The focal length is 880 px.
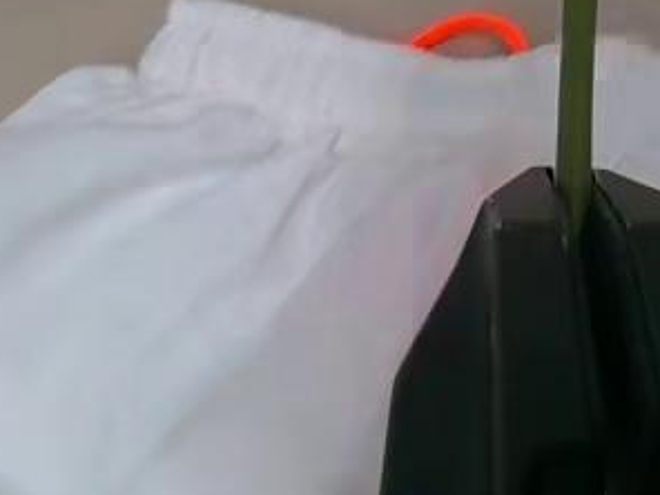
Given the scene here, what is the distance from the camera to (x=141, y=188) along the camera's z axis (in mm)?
224

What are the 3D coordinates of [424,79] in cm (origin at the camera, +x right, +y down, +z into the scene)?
(2.4, -4.2, 21.9)

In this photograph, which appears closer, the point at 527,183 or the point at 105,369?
the point at 527,183

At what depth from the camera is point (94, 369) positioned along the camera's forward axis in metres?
0.209

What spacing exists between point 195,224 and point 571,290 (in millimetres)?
156

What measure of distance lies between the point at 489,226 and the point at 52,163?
170mm

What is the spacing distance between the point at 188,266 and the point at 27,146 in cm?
5.5

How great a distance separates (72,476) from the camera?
198 mm

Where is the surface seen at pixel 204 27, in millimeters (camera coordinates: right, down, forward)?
(-33, -58, 236)

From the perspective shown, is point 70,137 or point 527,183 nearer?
point 527,183

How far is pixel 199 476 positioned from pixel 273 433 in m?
0.017

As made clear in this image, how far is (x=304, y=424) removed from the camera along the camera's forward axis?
19.6cm

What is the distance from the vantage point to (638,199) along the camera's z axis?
0.080 m

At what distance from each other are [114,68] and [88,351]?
0.078m

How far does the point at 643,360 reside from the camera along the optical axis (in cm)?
6.4

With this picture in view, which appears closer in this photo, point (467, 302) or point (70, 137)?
point (467, 302)

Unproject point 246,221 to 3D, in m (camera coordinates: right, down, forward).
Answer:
(-0.019, -0.006, 0.216)

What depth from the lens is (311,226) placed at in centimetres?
21.2

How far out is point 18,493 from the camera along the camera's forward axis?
0.201m

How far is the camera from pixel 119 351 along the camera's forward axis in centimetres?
20.9

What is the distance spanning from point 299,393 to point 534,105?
85 millimetres
